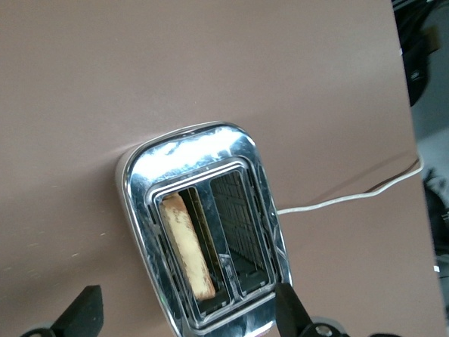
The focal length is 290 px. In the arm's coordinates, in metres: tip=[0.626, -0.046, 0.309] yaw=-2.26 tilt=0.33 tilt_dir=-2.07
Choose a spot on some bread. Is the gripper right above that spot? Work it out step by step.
Bread: at (178, 222)
Where the gripper would land: (154, 236)
Gap right in the picture ≈ 0.027 m
Gap up in the picture ≈ 0.009 m
Picture right, in the arm's axes = (cos(yaw), sin(yaw)) = (cos(-2.26), sin(-2.26)) = (-0.636, -0.772)
Picture up, in the arm's axes = (-sin(yaw), cos(yaw)) = (0.772, -0.636)
Move = gap right · picture right + gap up · picture up = 0.027 · (-0.636, -0.772) + 0.009 · (0.772, -0.636) = (-0.010, -0.027) m
Goal = tip + move = (0.626, -0.046) + (-0.010, -0.027) = (0.616, -0.073) m
Distance to move = √((-0.010)² + (-0.027)²) = 0.029 m
Lined up (within 0.02 m)? 0.029 ≥ 0.02, so no
